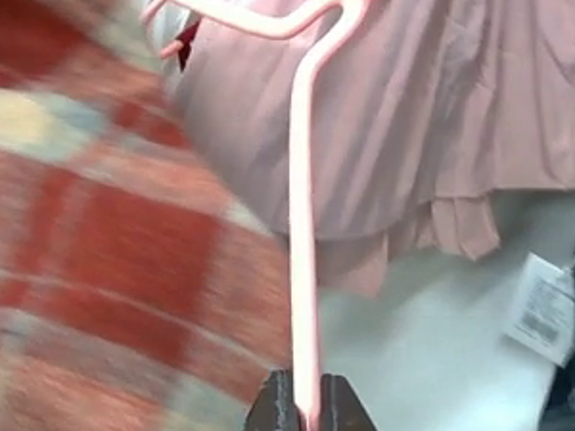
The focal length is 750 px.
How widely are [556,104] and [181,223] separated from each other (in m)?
0.299

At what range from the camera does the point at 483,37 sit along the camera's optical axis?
0.399 meters

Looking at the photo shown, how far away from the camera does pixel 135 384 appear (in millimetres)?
195

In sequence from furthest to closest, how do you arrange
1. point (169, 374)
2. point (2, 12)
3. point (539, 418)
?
point (539, 418)
point (2, 12)
point (169, 374)

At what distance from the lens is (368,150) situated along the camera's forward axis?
37.7cm

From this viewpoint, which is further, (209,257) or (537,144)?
(537,144)

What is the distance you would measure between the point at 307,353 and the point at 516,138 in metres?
0.366

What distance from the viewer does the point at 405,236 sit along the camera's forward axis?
49.6 cm

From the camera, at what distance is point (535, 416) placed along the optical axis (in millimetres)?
557

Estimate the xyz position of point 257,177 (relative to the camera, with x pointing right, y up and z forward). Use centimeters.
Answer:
(-1.3, 1.7, 34.3)

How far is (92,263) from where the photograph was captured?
0.676 feet

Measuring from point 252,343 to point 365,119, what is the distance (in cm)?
18.0

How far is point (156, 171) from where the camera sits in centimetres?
23.1

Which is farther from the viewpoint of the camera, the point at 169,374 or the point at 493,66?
the point at 493,66

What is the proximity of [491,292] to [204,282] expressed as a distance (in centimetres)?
45.0

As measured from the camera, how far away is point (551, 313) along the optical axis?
1.580 feet

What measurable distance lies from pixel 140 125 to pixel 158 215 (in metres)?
0.039

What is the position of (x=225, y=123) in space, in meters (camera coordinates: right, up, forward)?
(-0.027, 0.040, 0.336)

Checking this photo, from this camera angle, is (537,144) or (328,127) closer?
(328,127)

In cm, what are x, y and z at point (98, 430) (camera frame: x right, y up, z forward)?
(-4.8, -5.4, 18.7)

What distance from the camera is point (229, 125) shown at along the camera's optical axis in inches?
13.22

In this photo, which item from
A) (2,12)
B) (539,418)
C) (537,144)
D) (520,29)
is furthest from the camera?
(539,418)

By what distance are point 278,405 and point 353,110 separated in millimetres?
257
